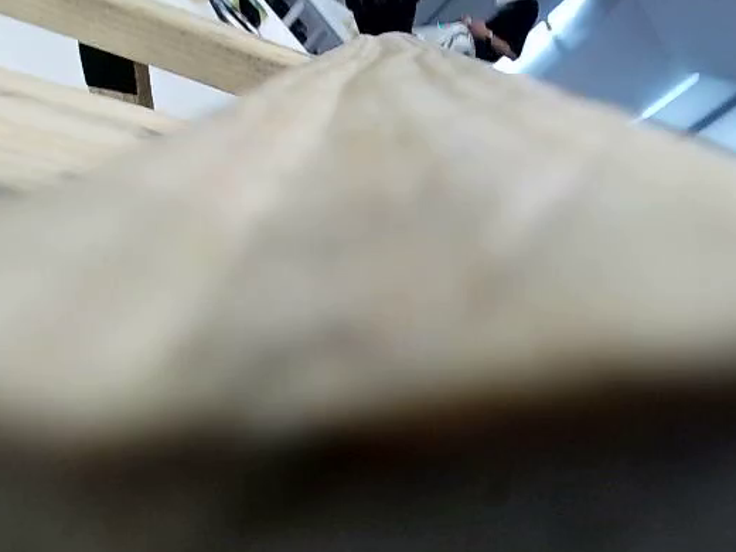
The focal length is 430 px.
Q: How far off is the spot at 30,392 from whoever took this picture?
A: roughly 51mm
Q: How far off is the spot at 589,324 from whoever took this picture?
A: roughly 53mm
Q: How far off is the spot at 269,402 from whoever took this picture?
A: roughly 49mm
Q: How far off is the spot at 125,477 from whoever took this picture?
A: roughly 47mm
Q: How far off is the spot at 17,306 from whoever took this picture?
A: roughly 57mm
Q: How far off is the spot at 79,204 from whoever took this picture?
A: roughly 67mm
